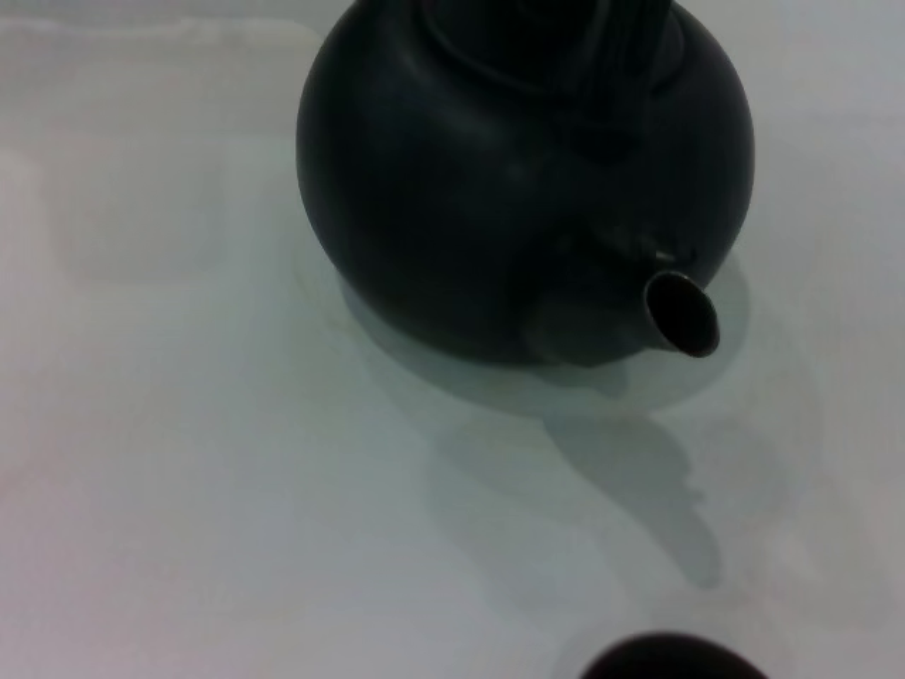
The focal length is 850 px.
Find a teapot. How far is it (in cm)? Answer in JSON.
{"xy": [526, 170], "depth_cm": 19.6}
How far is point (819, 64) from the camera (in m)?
0.399
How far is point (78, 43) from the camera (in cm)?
33.7
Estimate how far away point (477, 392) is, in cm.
25.1
